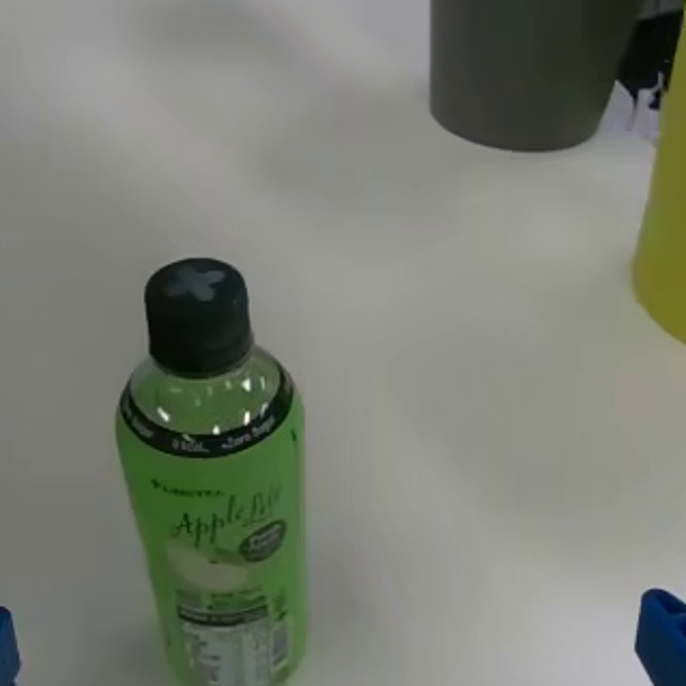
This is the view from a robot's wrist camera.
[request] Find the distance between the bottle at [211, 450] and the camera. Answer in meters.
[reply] 0.26 m
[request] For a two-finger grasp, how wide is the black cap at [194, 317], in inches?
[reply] 1 in
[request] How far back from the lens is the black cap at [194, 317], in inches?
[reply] 9 in
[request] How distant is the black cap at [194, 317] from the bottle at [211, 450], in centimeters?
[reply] 4 cm
